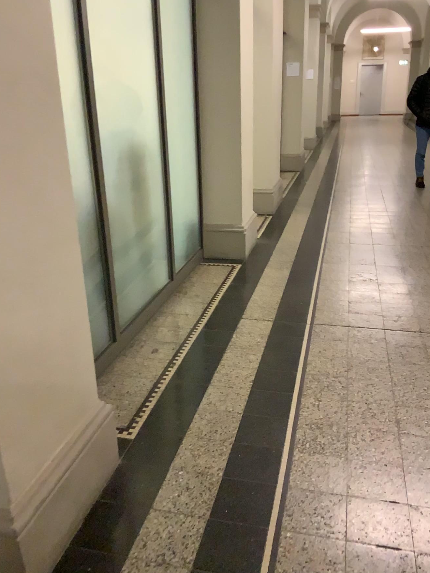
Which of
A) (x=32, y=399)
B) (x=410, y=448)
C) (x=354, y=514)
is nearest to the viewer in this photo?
(x=32, y=399)

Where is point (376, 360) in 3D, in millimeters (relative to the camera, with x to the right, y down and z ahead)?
(836, 383, 2697)

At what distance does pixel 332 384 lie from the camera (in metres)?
2.49

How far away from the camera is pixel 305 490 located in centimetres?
183

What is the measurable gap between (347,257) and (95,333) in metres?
2.49

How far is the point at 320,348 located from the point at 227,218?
180cm

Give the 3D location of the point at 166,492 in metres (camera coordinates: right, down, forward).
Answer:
(-0.17, 0.73, 1.84)

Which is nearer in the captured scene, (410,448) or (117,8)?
(410,448)

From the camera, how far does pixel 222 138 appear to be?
13.6 ft

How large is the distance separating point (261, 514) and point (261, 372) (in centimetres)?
96

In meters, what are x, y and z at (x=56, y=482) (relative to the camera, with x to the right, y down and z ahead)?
(-0.47, 0.59, 1.56)

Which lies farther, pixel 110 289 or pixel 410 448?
pixel 110 289

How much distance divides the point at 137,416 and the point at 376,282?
2.23 meters

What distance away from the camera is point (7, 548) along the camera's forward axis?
1427 millimetres

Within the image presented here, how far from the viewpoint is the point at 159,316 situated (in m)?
3.30

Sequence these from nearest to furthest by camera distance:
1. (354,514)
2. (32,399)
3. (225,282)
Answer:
(32,399) → (354,514) → (225,282)

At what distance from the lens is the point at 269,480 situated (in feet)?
6.19

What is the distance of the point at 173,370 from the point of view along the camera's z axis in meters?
2.66

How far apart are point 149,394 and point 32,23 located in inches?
63.9

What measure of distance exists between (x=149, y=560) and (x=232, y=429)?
2.33 feet

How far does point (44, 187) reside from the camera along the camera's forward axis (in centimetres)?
146

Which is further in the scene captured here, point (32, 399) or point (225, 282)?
point (225, 282)

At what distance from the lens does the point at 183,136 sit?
402 centimetres
